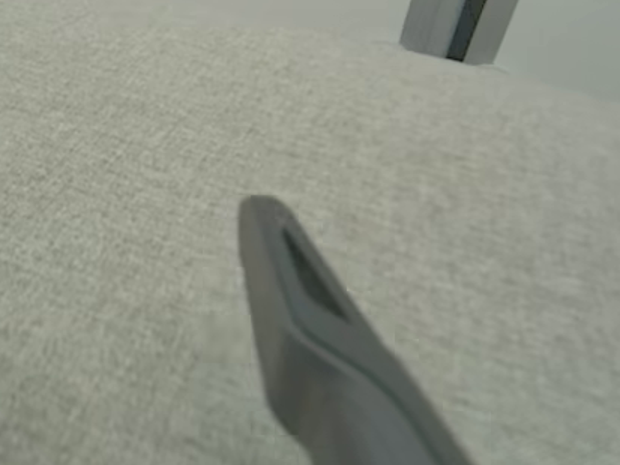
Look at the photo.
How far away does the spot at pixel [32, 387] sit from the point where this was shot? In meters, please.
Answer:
Its depth is about 0.108m.
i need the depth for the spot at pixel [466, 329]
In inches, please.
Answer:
About 5.6in from the camera.
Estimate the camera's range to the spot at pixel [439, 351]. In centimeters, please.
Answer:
Its depth is about 13.6cm.
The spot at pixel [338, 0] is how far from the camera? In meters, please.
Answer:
Looks like 0.544m.
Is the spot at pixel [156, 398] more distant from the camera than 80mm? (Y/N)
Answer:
Y.
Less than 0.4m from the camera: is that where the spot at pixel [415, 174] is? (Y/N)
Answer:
Y.
